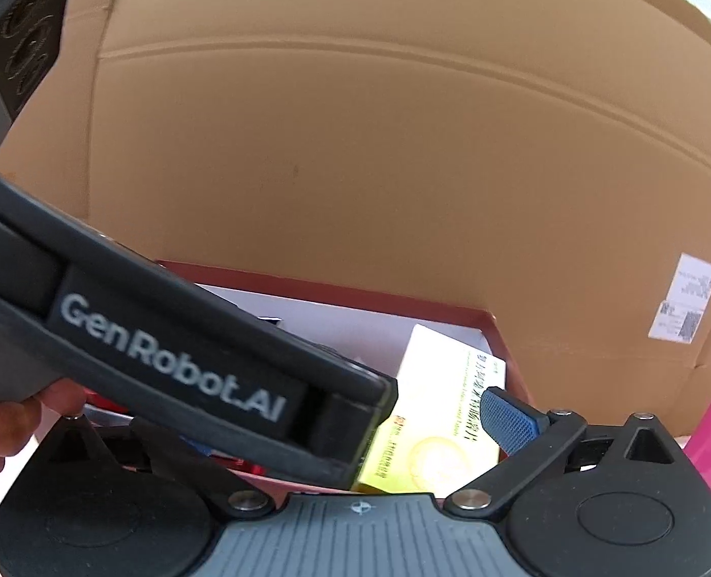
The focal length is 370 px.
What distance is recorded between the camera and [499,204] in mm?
291

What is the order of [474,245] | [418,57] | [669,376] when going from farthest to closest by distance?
[669,376], [474,245], [418,57]

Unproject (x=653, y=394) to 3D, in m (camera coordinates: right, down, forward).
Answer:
(0.375, 0.133, 0.355)

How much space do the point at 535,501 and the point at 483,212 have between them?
0.896 feet

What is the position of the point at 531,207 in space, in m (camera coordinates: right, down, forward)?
(0.147, -0.068, 0.289)

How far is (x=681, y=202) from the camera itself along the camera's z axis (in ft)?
0.887

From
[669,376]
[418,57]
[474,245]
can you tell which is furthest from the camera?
[669,376]

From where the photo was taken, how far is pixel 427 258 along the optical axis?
0.311 metres

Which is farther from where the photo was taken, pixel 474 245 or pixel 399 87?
pixel 474 245

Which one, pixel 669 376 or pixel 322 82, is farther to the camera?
pixel 669 376

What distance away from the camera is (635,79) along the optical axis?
23.6cm

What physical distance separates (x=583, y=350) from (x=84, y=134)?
55.4cm

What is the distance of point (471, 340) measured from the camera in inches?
12.52

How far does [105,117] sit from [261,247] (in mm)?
211

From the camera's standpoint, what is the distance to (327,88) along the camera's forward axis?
0.268 metres

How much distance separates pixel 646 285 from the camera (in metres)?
0.305

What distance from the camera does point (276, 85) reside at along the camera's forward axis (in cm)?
26.8

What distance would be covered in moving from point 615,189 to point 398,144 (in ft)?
0.664

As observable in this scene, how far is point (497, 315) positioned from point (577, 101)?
0.206 metres

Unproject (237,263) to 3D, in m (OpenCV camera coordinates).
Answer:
(-0.104, -0.022, 0.323)

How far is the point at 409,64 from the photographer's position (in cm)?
25.7

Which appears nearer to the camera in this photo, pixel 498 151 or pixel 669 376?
pixel 498 151

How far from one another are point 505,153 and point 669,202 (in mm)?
190
